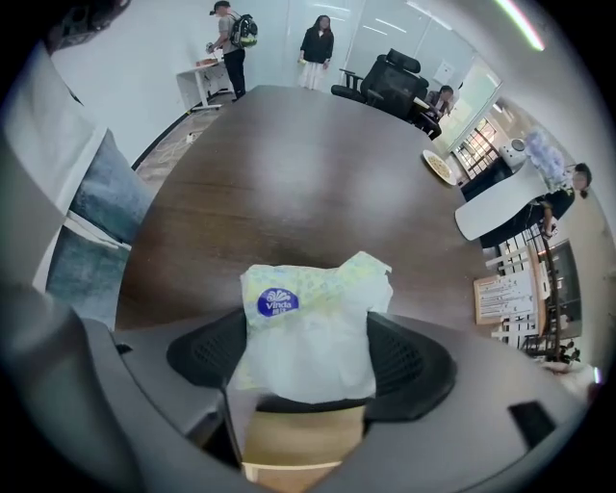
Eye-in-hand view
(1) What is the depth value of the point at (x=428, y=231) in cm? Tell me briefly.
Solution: 24.1 centimeters.
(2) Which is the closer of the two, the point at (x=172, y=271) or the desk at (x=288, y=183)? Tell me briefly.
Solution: The point at (x=172, y=271), I think.
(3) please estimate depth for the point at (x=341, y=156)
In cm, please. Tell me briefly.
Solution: Approximately 27.6 centimeters.
